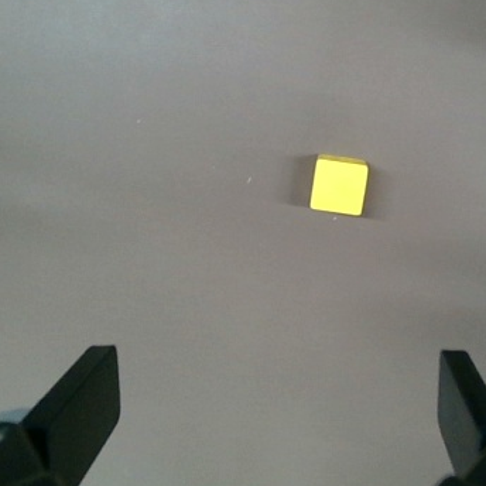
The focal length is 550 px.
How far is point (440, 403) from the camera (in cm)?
14.5
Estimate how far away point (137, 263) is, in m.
0.582
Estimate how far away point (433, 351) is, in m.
0.584
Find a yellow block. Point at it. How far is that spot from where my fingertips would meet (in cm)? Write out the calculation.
Where the fingertips would meet: at (284, 363), depth ≈ 16.4 cm
Yellow block: at (339, 177), depth ≈ 52.4 cm
Forward = object depth − fingertip depth = 52.4 − 16.4 = 36.0 cm
Right of the fingertips ≈ 3.0 cm
Down from the fingertips ≈ -4.8 cm
Distance = √(forward² + right² + down²) = √(36.0² + 3.0² + (-4.8)²) = 36.4 cm
